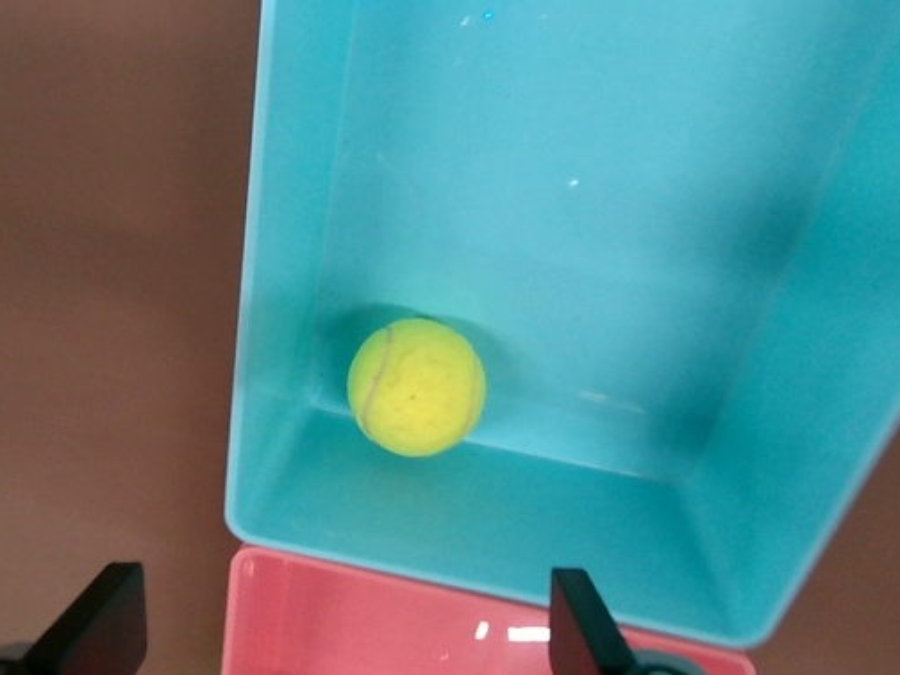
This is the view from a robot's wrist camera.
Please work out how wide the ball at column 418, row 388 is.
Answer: 0.064 metres
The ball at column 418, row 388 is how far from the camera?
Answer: 0.308 metres
